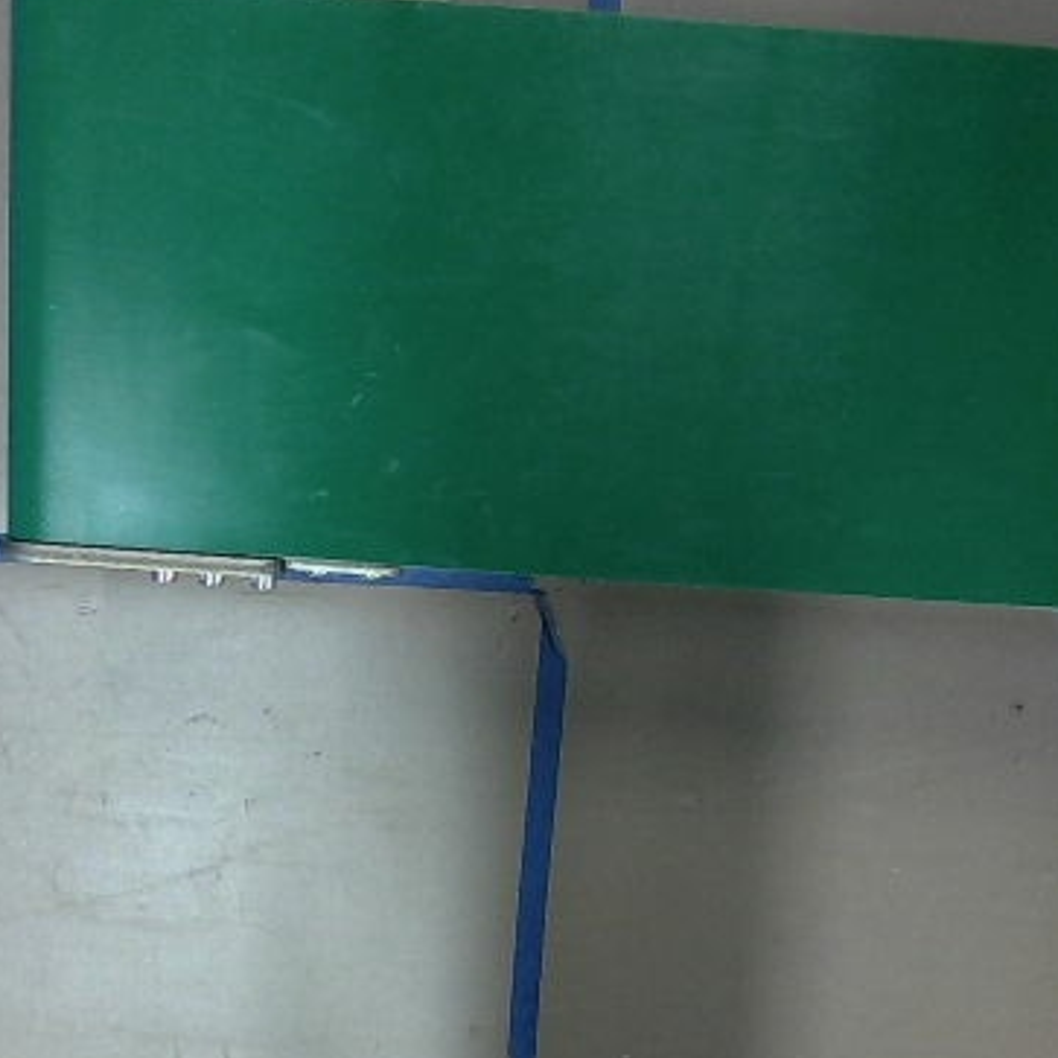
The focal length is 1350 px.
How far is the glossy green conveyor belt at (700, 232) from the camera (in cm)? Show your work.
True size ≈ 14.9 cm
Edge pixels: (678, 580), (714, 27)
Apparent size = √((714 − 678)² + (580 − 27)²) = 554 px
Distance from the camera = focal length × true size ÷ apparent size = 1350 × 14.9 ÷ 554 = 36.3 cm
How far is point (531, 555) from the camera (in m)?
0.386
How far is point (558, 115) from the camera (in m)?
0.366
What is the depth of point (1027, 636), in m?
0.461
